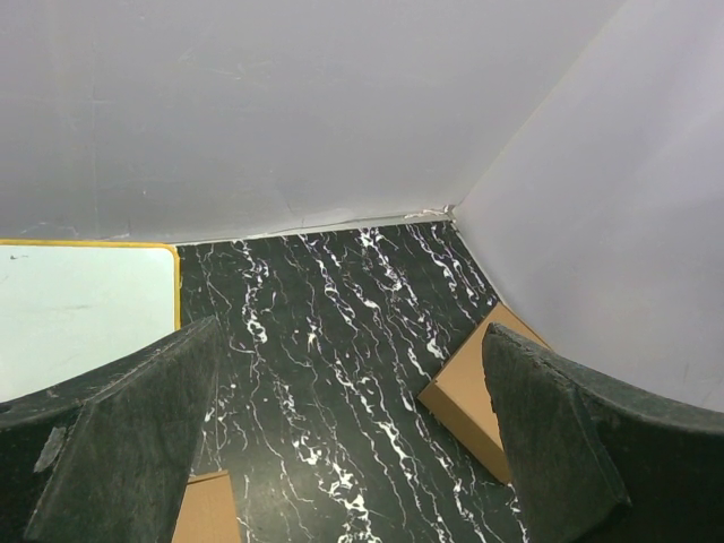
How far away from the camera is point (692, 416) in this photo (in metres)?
0.072

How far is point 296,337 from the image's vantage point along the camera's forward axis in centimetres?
70.2

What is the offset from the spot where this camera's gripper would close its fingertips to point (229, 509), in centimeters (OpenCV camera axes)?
(-13.9, 24.6, 34.6)

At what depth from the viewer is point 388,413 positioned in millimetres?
685

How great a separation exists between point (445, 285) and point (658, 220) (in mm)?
386

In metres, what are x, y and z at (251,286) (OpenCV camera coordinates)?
(-0.167, 0.020, 0.727)

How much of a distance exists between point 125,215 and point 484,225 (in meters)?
0.756

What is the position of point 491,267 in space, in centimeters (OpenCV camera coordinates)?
(31.5, -1.6, 101.5)

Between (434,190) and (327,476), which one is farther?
(434,190)

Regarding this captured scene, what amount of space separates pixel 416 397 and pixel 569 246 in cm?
43.7

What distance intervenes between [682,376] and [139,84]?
92.0 cm

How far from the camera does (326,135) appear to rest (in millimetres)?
722

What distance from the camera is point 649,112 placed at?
730 mm

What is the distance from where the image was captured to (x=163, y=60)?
512 millimetres

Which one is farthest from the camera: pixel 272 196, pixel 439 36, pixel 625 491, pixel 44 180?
pixel 272 196

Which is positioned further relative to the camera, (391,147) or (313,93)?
(391,147)

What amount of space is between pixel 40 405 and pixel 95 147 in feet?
1.919

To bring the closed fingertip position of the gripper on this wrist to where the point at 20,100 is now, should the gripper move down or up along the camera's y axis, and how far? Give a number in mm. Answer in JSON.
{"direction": "up", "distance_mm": 209}

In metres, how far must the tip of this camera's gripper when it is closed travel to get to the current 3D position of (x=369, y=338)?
0.615

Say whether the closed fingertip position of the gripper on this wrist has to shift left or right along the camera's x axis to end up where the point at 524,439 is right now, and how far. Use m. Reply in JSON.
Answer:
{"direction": "right", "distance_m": 0.045}

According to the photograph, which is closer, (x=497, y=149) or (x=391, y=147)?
(x=391, y=147)

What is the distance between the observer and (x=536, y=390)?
10.4cm

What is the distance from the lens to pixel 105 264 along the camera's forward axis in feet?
1.676

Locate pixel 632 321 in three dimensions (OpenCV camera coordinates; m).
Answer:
(0.499, 0.085, 0.785)

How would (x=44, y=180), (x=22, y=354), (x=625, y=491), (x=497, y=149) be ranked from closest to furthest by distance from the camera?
(x=625, y=491)
(x=22, y=354)
(x=44, y=180)
(x=497, y=149)

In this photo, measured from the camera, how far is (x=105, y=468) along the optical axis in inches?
3.25

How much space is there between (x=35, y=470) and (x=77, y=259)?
51.0 centimetres
